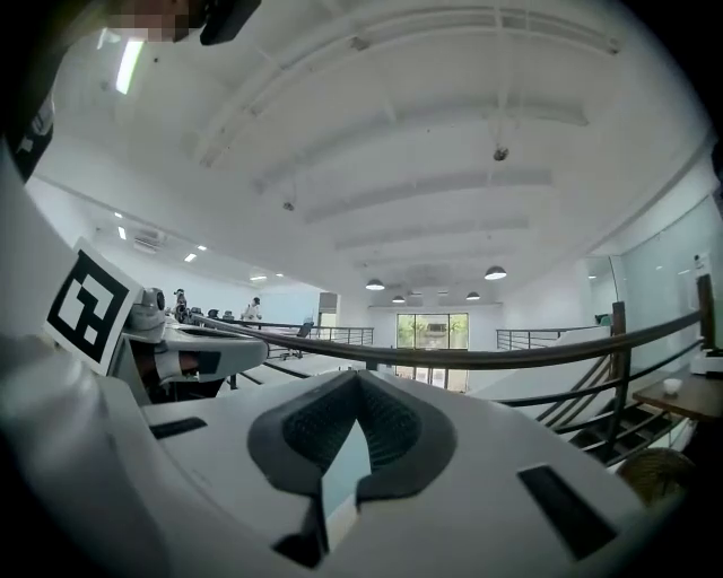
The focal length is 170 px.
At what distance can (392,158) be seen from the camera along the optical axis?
2534 mm

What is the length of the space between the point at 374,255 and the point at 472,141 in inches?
168.27

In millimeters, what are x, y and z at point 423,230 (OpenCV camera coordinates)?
(1709, -1534, 4462)

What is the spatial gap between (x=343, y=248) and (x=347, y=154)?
10.321 ft

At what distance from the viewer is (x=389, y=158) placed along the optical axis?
2.546 m

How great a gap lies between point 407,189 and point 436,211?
3.258 feet

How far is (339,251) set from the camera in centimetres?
559.4

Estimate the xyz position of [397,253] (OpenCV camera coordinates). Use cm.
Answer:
(120.5, -110.5, 564.5)

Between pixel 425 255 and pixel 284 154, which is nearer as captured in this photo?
pixel 284 154

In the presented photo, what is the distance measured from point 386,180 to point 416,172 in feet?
1.942

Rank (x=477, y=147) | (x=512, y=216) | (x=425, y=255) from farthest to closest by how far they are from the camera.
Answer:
(x=425, y=255)
(x=512, y=216)
(x=477, y=147)

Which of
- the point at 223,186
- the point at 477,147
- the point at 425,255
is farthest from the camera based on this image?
the point at 425,255

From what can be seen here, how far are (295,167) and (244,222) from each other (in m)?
1.636

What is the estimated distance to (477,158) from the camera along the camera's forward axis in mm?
2204

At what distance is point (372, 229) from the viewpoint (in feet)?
15.407

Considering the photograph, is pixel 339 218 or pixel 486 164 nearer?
pixel 486 164

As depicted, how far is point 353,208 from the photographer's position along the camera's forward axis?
12.413ft

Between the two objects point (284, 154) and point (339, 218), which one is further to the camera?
point (339, 218)

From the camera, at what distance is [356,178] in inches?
120.18

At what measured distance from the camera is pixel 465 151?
2.141m

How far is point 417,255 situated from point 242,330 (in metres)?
5.426

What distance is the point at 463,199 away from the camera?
3.176m

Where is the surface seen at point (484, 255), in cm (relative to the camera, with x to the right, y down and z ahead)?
(396.0, -98.2, 478.5)
